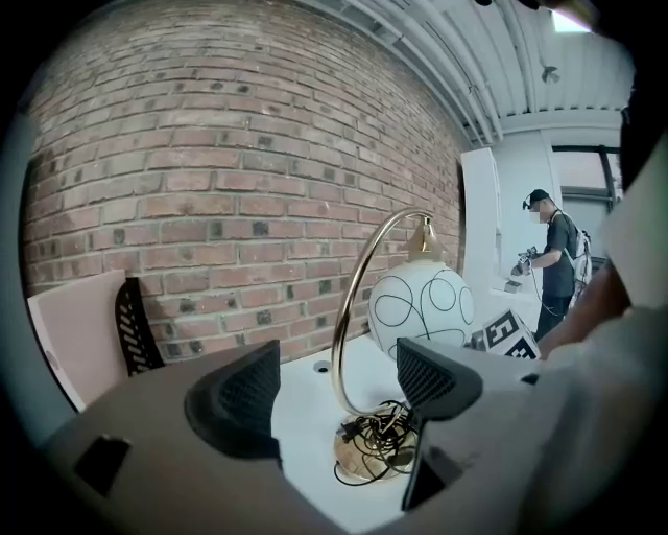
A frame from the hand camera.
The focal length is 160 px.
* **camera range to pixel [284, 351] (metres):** 0.434
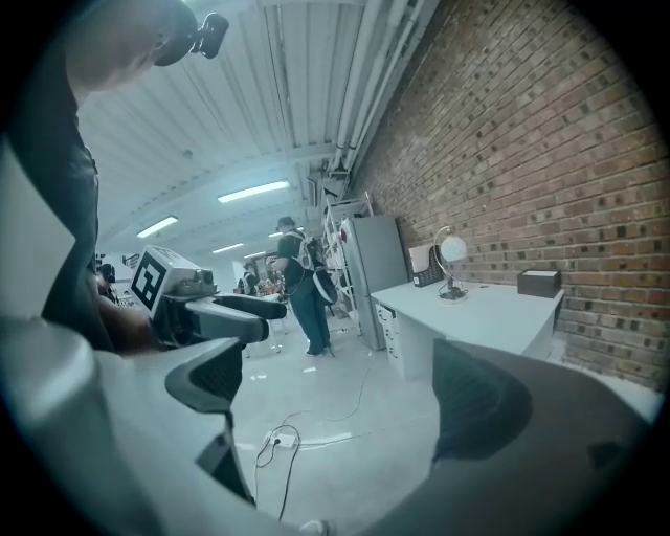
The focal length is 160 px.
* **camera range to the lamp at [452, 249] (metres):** 0.655
